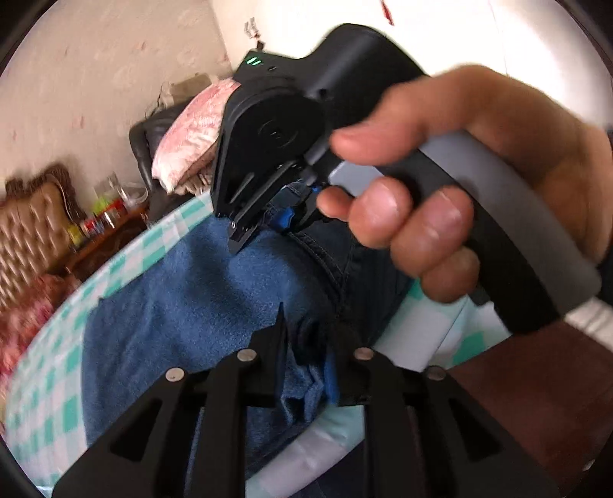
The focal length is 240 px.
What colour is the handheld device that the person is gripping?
It is black and grey.
Depth estimate for point (304,169), please. No need to be exact.
10 cm.
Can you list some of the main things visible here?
A hand, a handheld device, folded fabric, a checked cover, a pillow, a tufted headboard
Judge whether the point @ (191,306) lies more than 10 cm away from the camera.
Yes.
Find the distance between point (167,240) and the camera. No need to be exact.
39 cm.
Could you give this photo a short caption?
Handheld gripper over folded clothing on a bed
